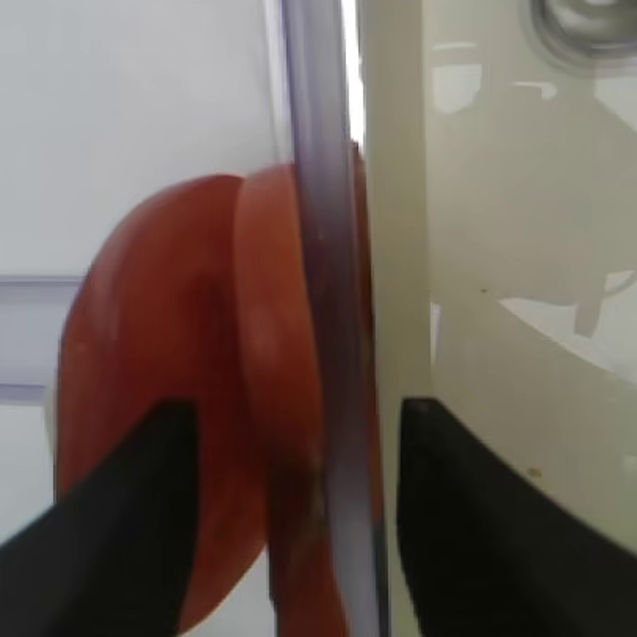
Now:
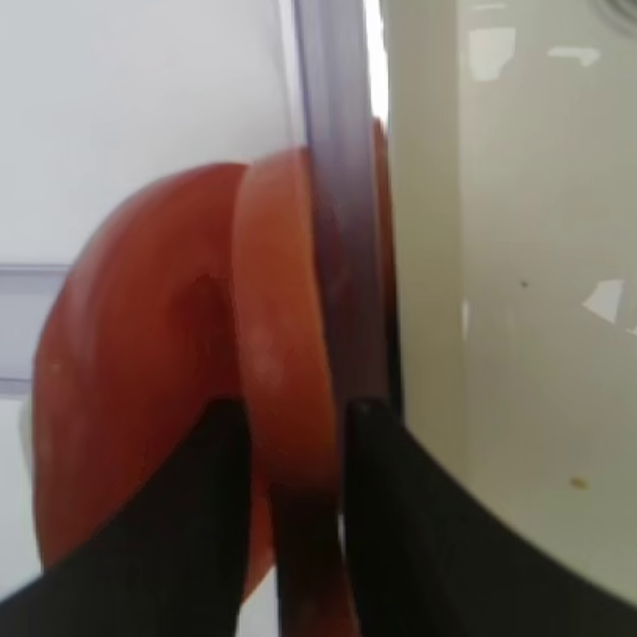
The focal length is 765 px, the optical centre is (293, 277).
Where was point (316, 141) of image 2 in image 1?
[302, 159]
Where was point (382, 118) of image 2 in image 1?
[359, 141]
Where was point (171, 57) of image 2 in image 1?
[170, 86]
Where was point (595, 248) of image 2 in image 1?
[545, 255]
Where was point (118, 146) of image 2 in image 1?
[119, 165]
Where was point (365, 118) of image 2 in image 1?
[344, 141]
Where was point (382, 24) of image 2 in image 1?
[360, 59]
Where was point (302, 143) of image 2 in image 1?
[290, 160]
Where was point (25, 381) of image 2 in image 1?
[24, 385]
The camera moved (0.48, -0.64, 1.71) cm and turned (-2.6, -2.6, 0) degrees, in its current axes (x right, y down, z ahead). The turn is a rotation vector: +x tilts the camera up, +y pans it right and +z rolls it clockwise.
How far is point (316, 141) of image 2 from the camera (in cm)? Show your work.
Match in image 1: (302, 159)
Lens distortion: small
Corrected for the turn = (302, 159) rotated by (2.6, 2.6, 0) degrees = (337, 123)
Shift in x = 337 - 316 = 21 px
Pixels from centre = 337 - 293 = 44 px
Depth = (focal length * move right - pixels from centre * move ahead) / shift = (765 * 0.48 - 44 * 1.71) / 21 = (367.2 - 75.24) / 21 = 291.96 / 21 = 13.9 cm
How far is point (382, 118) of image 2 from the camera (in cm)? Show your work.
Match in image 1: (359, 141)
Lens distortion: small
Corrected for the turn = (359, 141) rotated by (2.6, 2.6, 0) degrees = (395, 104)
Shift in y = 104 - 118 = -14 px
Pixels from centre = 104 - 277 = -173 px
Depth = (focal length * move down - pixels from centre * move ahead) / shift = (765 * (-0.64) - (-173) * 1.71) / (-14) = (-489.6 - (-295.83)) / (-14) = -193.77 / (-14) = 13.8 cm
